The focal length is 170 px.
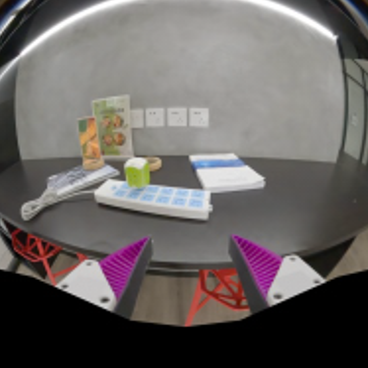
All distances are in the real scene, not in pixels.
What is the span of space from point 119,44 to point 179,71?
14.06 inches

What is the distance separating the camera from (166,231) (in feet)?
1.252

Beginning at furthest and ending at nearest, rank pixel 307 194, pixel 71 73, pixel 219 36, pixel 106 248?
pixel 71 73 > pixel 219 36 > pixel 307 194 > pixel 106 248

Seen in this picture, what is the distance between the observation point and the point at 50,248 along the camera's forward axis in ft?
4.123

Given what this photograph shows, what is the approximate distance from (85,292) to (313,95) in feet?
3.587

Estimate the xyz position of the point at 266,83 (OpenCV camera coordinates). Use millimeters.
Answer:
(399, -473, 651)

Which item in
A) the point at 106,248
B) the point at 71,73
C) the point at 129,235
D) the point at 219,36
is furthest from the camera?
the point at 71,73

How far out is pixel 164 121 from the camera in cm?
76.1

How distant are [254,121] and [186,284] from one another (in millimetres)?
1292

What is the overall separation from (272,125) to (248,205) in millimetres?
520

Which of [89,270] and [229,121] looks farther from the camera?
[229,121]

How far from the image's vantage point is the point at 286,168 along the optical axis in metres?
0.694

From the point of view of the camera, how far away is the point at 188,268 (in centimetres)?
30.7

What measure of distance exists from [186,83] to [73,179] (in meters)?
0.633

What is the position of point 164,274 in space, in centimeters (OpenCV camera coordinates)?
(-17.1, 79.7, 135.4)

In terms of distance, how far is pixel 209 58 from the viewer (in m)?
0.617

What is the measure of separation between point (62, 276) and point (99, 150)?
4.943 feet

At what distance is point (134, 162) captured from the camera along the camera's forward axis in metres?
0.437

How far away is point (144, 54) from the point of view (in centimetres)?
61.3

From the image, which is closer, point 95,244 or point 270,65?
point 95,244

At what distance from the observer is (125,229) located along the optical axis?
1.257ft

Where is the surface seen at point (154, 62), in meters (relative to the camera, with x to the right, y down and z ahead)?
(-0.137, -0.552, 0.633)
